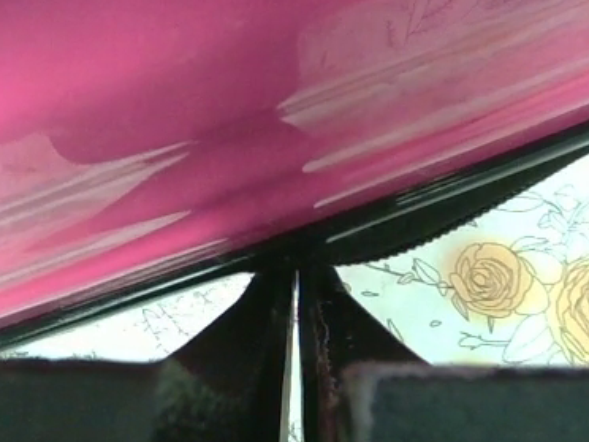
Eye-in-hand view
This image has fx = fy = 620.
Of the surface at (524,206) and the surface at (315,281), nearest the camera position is the surface at (315,281).
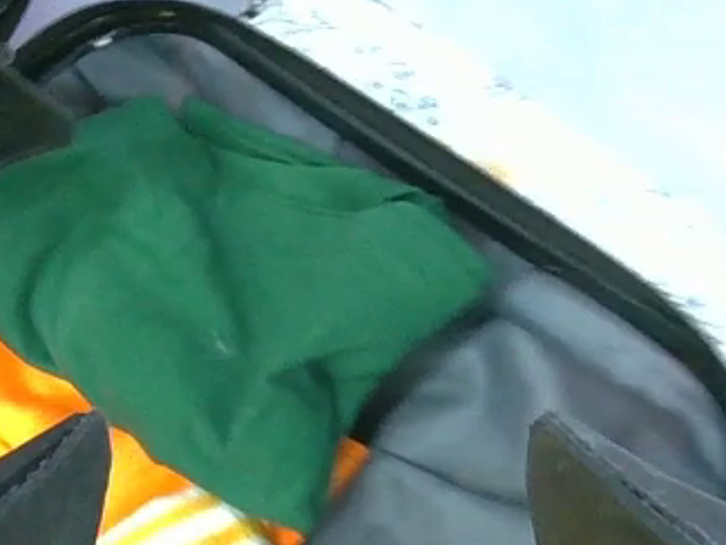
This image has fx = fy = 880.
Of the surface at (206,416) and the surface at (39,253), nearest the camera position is the surface at (206,416).
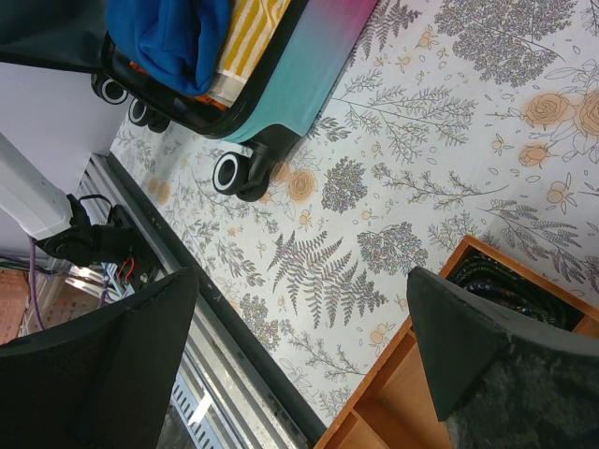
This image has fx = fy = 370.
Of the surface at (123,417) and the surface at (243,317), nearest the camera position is the surface at (123,417).
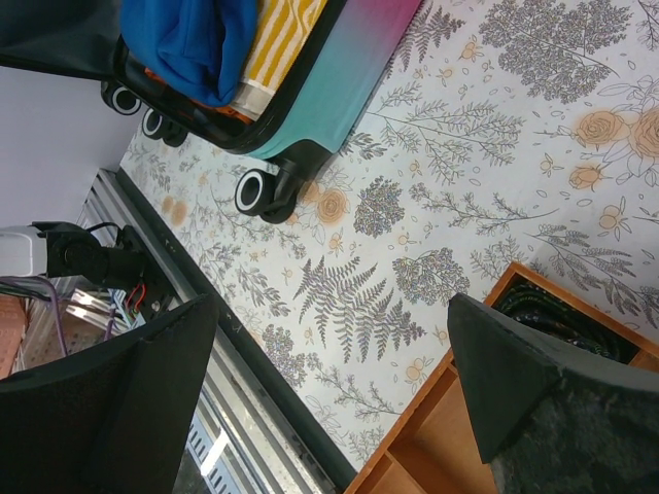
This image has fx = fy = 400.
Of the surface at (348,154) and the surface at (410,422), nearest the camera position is the surface at (410,422).
